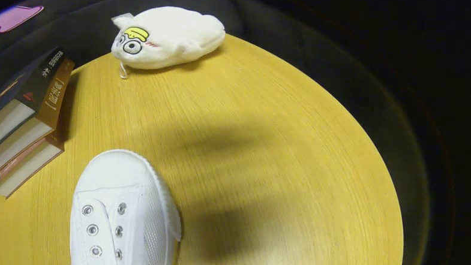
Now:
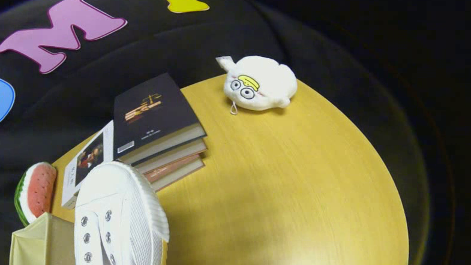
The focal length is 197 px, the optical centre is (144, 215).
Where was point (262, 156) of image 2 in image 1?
[137, 129]
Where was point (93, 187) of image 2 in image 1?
moved
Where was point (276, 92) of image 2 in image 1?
[173, 37]
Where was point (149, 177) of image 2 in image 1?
[3, 172]
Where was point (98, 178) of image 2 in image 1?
moved
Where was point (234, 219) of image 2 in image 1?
hidden
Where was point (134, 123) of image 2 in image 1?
out of view
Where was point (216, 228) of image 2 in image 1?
[58, 241]
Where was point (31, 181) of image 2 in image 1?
out of view
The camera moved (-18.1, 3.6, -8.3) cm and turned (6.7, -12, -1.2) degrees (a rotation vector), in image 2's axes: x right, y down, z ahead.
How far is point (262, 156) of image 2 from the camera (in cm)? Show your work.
Same point in image 1: (137, 129)
Lens distortion: too large to triangulate
Estimated depth: about 30.4 cm
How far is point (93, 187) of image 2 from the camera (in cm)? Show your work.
Same point in image 1: it moved, so can't triangulate
Estimated depth: about 16.9 cm
